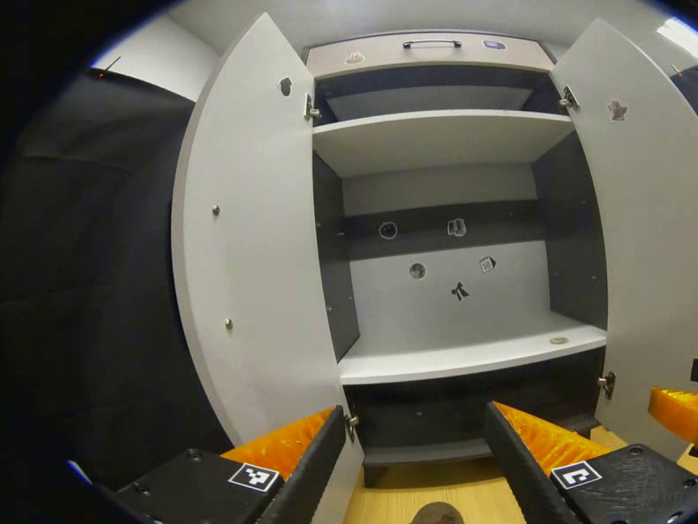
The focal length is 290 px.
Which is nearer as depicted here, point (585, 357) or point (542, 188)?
point (585, 357)

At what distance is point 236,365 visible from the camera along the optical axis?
0.198 m

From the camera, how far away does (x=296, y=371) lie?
0.955 feet

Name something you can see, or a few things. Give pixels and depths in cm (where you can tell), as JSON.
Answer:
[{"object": "pale wooden floor", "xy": [388, 511]}, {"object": "tall white shoe cabinet", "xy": [459, 256], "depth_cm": 62.7}]

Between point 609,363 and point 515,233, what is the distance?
1.382 feet

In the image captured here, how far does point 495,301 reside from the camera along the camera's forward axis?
598mm

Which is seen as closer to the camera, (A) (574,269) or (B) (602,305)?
(B) (602,305)

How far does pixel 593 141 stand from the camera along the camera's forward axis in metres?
0.293

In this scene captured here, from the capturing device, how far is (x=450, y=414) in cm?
47.9

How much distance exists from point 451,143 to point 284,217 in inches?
15.98

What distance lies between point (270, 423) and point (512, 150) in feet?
2.360

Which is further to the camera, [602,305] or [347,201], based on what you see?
[347,201]

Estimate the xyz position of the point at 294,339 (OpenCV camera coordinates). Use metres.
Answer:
(-0.066, 0.097, 0.308)

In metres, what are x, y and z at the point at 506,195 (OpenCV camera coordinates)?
(0.385, -0.201, 0.613)

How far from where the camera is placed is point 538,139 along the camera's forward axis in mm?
457

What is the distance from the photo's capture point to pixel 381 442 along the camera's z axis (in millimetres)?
432

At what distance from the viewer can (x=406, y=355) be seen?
0.455 meters

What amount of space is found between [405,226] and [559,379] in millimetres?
564
